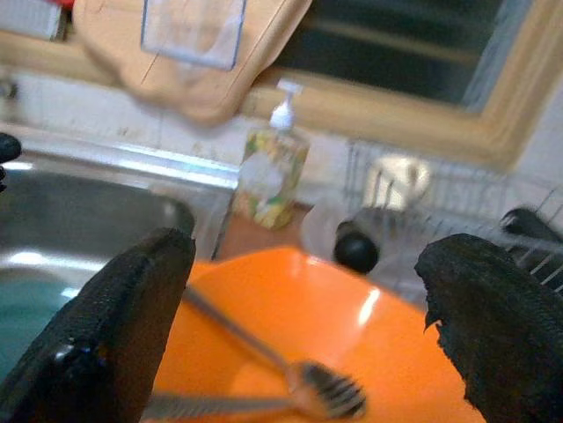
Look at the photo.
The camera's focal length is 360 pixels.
the point at (123, 317) depth from viewpoint - 6.3 cm.
farther from camera (the point at (347, 209) vs the point at (514, 278)) - The point at (347, 209).
line length the point at (304, 226) to the point at (514, 278) - 39.7 cm.
3D dist the point at (123, 317) to the point at (347, 209) - 47.6 cm.
point-to-point distance the point at (164, 290)–the point at (508, 94) - 68.7 cm.
the point at (240, 146) camera distance - 58.4 cm.
the point at (304, 226)-the point at (508, 94) closer to camera - The point at (304, 226).
the point at (164, 290) depth value - 8.0 cm.
